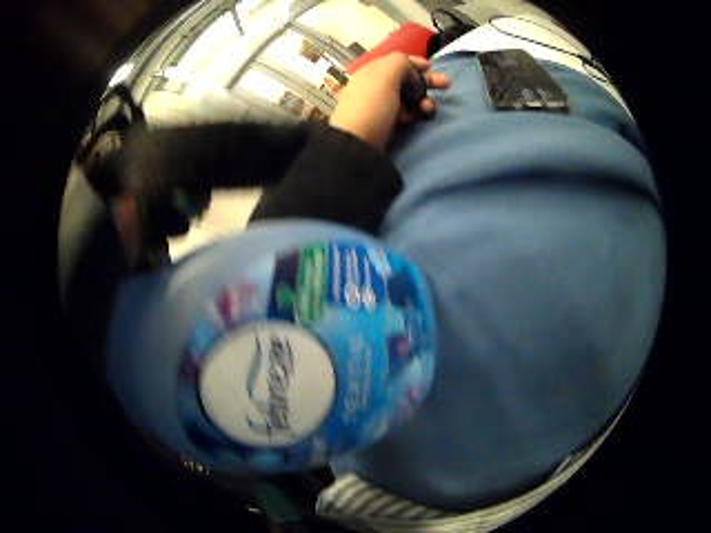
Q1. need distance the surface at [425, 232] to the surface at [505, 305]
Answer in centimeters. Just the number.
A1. 6.4

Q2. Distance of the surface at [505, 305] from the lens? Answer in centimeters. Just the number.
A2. 6.7

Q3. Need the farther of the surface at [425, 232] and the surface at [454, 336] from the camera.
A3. surface at [425, 232]

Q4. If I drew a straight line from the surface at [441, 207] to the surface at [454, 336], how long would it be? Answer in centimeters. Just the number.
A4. 7.9

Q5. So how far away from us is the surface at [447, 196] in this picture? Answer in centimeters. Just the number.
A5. 10.1

